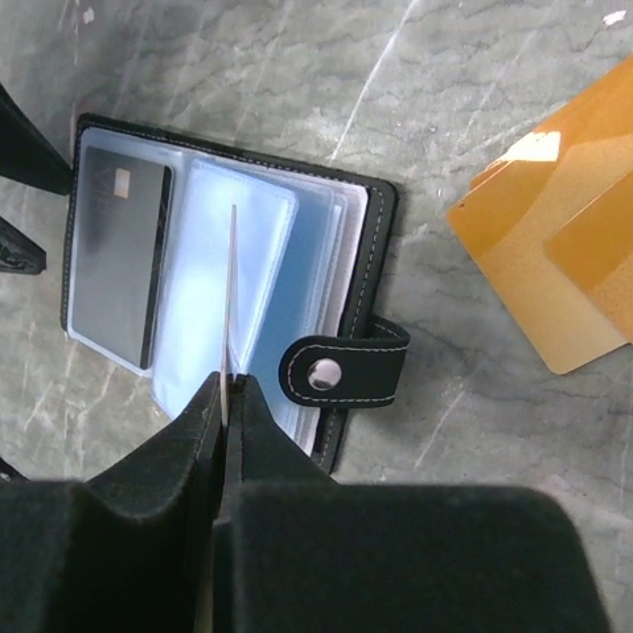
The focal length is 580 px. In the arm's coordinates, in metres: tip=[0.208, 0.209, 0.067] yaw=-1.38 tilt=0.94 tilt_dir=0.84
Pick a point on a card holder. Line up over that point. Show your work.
Card holder: pixel (320, 352)
Going straight down, the gripper lands at: (349, 345)
Error right in the picture ≈ 0.013 m, after correcting for the viewing angle (in raw pixels, the point is left of the landing spot)
Error up in the picture ≈ 0.007 m
Picture right, in the arm's axes = (cos(yaw), sin(yaw)) = (cos(-1.38), sin(-1.38)) = (0.190, -0.982)
Picture up, in the arm's axes = (-sin(yaw), cos(yaw)) = (0.982, 0.190)
Move = error right × picture right + error up × picture up = 0.013 × (0.190, -0.982) + 0.007 × (0.982, 0.190) = (0.009, -0.011) m
Target = tip + move = (0.208, 0.209) + (0.009, -0.011) = (0.217, 0.198) m
Length of the move = √(0.009² + (-0.011)²) = 0.014 m
Lined up already (within 0.02 m)? 0.014 < 0.02, so yes
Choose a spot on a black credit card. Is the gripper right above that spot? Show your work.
Black credit card: pixel (122, 183)
Going straight down, the gripper lands at: (349, 345)
Error right in the picture ≈ -0.098 m
Error up in the picture ≈ 0.057 m
Picture right, in the arm's axes = (cos(yaw), sin(yaw)) = (cos(-1.38), sin(-1.38)) = (0.190, -0.982)
Picture up, in the arm's axes = (-sin(yaw), cos(yaw)) = (0.982, 0.190)
Move = error right × picture right + error up × picture up = -0.098 × (0.190, -0.982) + 0.057 × (0.982, 0.190) = (0.037, 0.107) m
Target = tip + move = (0.208, 0.209) + (0.037, 0.107) = (0.245, 0.316) m
Length of the move = √(0.037² + 0.107²) = 0.113 m
Lined up (within 0.02 m)? 0.113 ≥ 0.02, so no
